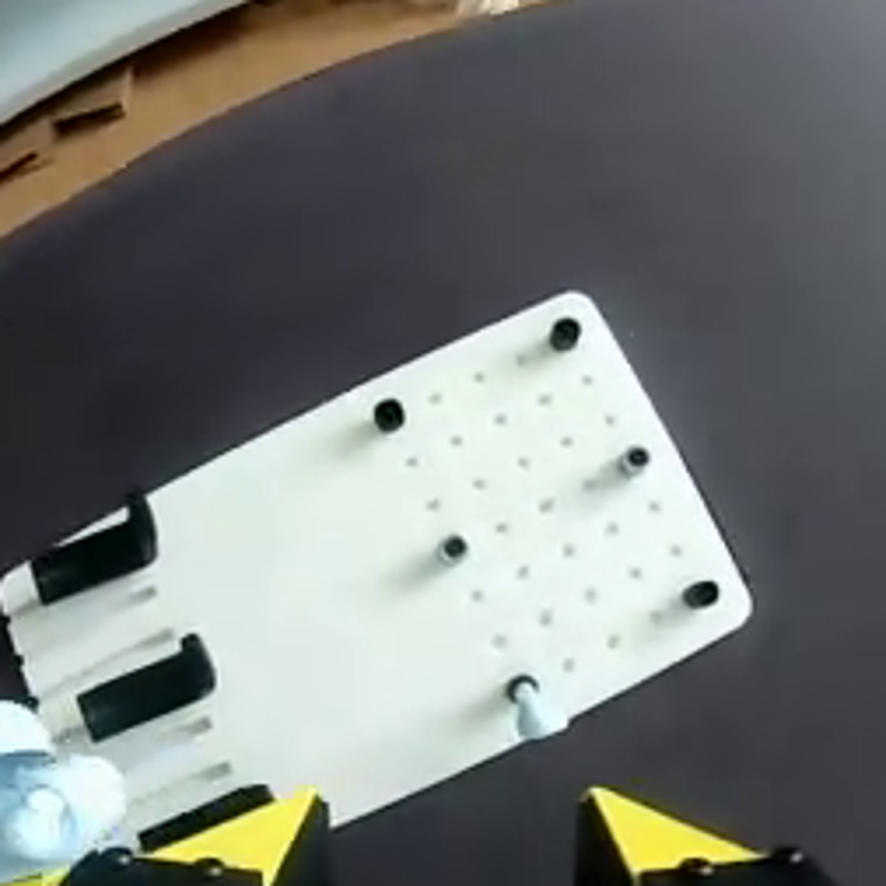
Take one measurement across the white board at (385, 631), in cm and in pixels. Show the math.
Real size: about 15.7 cm
Endpoints: (284, 428), (456, 772)
Apparent size = sqrt((456 - 284)^2 + (772 - 428)^2) = 385 px
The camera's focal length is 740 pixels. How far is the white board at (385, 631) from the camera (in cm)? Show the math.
Distance = focal length * real size / apparent size = 740 * 15.7 / 385 = 30.2 cm
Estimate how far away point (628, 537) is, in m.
0.295
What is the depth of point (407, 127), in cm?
33.2
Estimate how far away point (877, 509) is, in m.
0.302
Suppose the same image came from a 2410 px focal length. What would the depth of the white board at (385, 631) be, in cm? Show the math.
Distance = focal length * real size / apparent size = 2410 * 15.7 / 385 = 98.3 cm
